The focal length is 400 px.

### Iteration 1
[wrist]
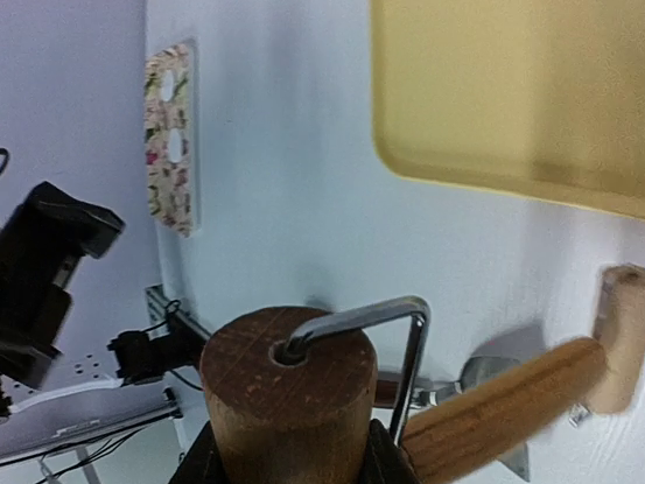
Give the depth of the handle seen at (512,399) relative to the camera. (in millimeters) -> I'd say 105 mm.
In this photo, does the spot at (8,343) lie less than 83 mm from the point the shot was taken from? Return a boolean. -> False
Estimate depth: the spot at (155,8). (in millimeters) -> 614 mm from the camera.
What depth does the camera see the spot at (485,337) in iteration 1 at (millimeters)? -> Looks like 260 mm.

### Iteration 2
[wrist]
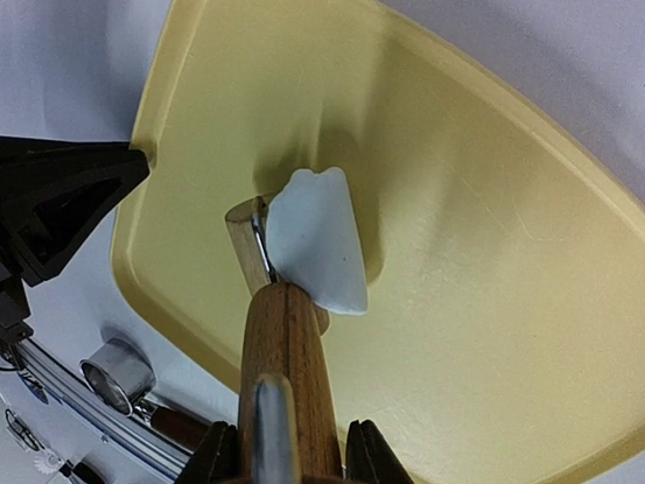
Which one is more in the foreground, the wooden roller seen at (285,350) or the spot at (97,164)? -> Looks like the wooden roller seen at (285,350).
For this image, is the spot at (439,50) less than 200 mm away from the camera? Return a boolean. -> True
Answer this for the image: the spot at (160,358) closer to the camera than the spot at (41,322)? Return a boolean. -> True
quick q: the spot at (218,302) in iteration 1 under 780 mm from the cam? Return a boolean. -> True

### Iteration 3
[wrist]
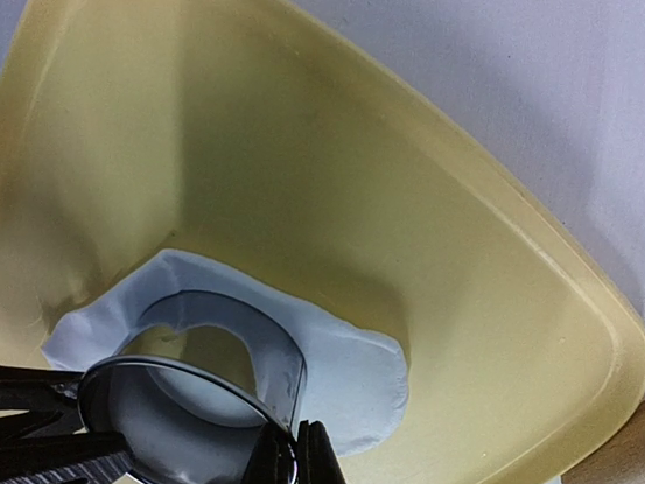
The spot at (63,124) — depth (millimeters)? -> It's about 100 mm away.
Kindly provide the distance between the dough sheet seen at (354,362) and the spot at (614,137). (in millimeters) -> Just about 93 mm.
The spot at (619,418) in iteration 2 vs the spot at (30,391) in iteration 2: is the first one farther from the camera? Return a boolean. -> False
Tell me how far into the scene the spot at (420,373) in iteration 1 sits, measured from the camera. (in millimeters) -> It's roughly 311 mm from the lens.
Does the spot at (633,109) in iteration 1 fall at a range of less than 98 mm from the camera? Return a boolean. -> False
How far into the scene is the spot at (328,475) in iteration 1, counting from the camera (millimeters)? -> 64 mm or so.
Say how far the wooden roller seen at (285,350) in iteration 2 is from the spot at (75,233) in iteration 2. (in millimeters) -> Roughly 138 mm in a straight line.
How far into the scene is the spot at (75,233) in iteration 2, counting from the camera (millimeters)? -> It's about 175 mm away.
